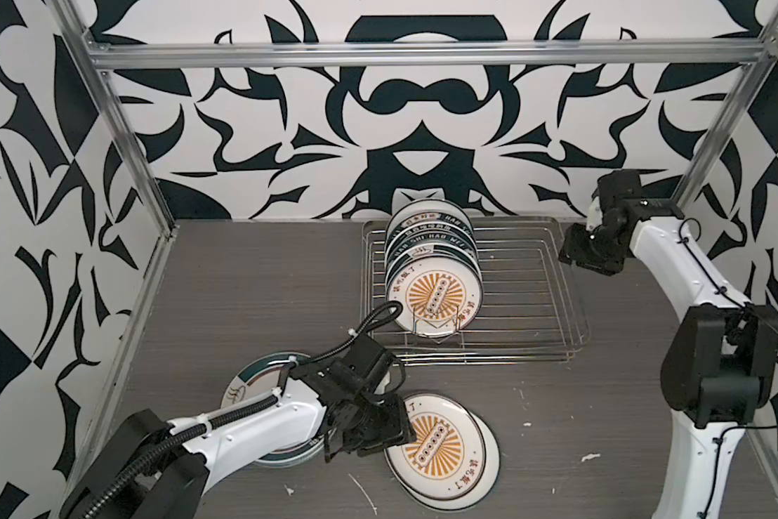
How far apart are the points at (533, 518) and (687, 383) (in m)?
0.375
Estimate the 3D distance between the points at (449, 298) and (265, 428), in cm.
51.7
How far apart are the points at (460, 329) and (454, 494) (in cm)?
30.5
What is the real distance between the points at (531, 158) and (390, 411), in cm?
66.8
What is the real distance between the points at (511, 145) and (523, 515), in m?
0.713
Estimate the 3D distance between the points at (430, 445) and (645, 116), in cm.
77.2
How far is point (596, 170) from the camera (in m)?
1.181
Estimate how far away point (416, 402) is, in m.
0.905
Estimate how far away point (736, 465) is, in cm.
61.3
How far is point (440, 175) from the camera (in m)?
1.177
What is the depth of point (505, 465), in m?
0.877
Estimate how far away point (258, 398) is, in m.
0.562
